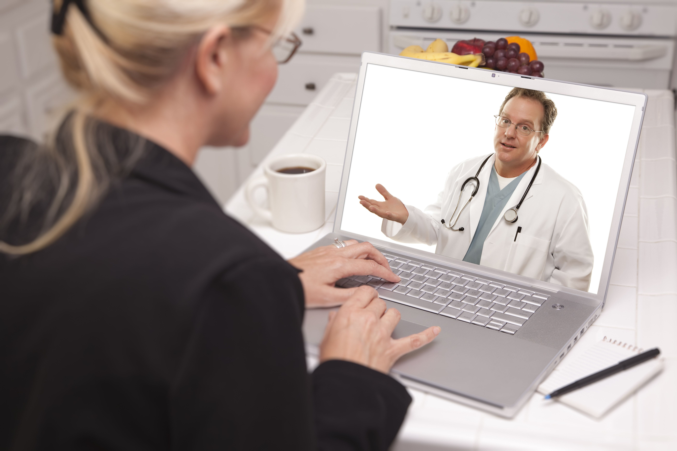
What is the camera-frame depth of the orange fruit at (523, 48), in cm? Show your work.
Opposite edges: (508, 36), (536, 59)
Actual size across the line of sight ≈ 7.7 cm
Size in the image = √((536 − 508)² + (59 − 36)²) = 36 px
Focal length ≈ 610 px
Depth = focal length × actual size ÷ size in the image = 610 × 7.7 ÷ 36 = 130.5 cm
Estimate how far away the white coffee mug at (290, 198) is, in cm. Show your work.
Opposite edges: (245, 193), (324, 193)
Actual size across the line of sight ≈ 14.0 cm
Size in the image = 324 − 245 = 79 px
Depth = focal length × actual size ÷ size in the image = 610 × 14.0 ÷ 79 = 108.1 cm
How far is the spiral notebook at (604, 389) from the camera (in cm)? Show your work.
Opposite edges: (538, 390), (662, 361)
Actual size across the line of sight ≈ 14.7 cm
Size in the image = √((662 − 538)² + (390 − 361)²) = 127 px
Depth = focal length × actual size ÷ size in the image = 610 × 14.7 ÷ 127 = 70.6 cm
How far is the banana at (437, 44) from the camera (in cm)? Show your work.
Opposite edges: (425, 50), (448, 50)
Actual size across the line of sight ≈ 4.9 cm
Size in the image = 448 − 425 = 23 px
Depth = focal length × actual size ÷ size in the image = 610 × 4.9 ÷ 23 = 130.0 cm
